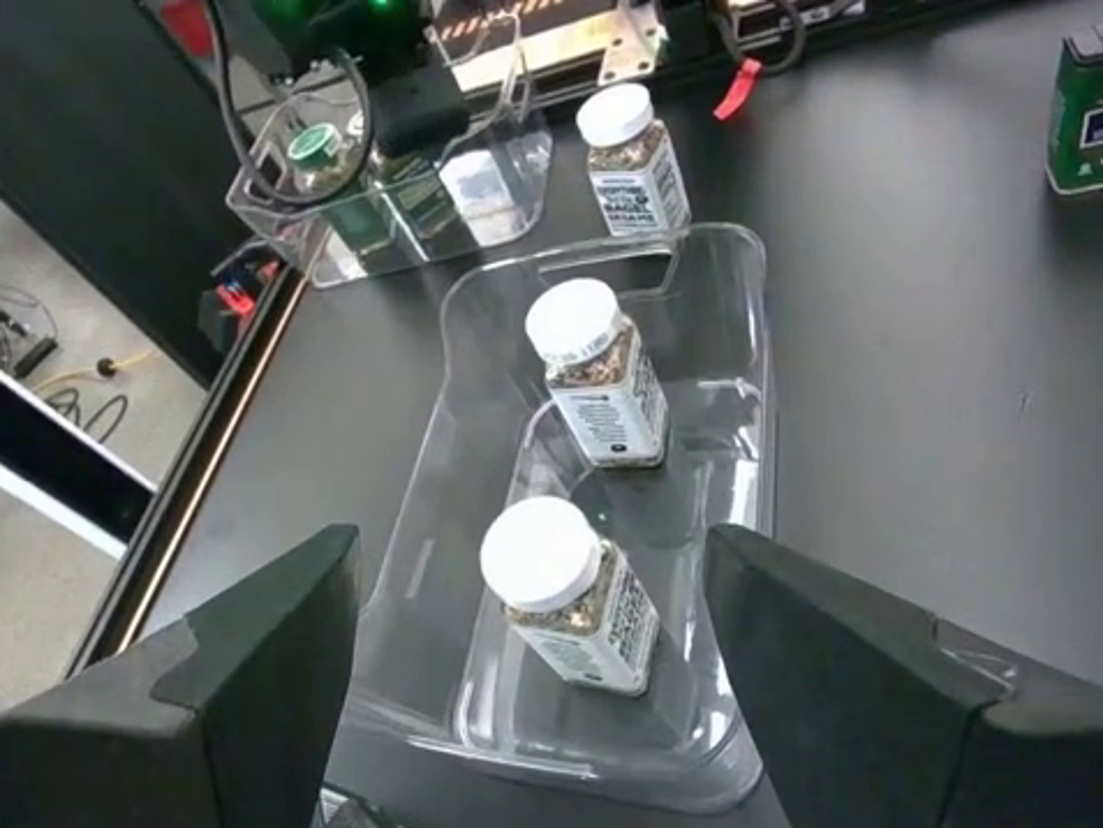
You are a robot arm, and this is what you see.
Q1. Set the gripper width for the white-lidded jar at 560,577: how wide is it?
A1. approx. 5.5 cm

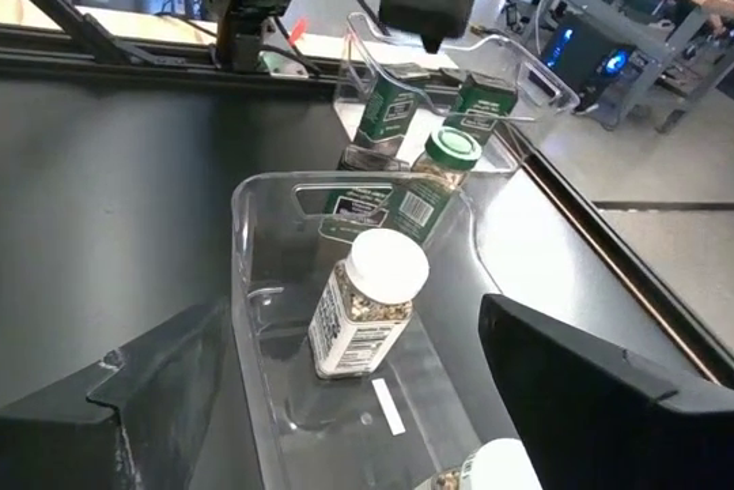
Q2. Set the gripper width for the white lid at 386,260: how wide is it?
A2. approx. 4.4 cm

